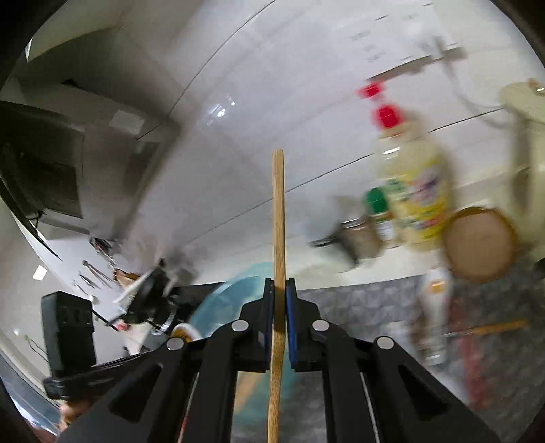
1. Which one is farther, camera-wise: the point at (188, 263) or the point at (314, 359)? Answer in JSON.
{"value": "point at (188, 263)"}
2. Which one is farther, camera-wise: the point at (318, 335) or the point at (362, 150)? Answer in JSON.
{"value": "point at (362, 150)"}
3. Which one is farther, camera-wise: the point at (363, 246) or the point at (208, 265)? Answer in JSON.
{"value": "point at (208, 265)"}
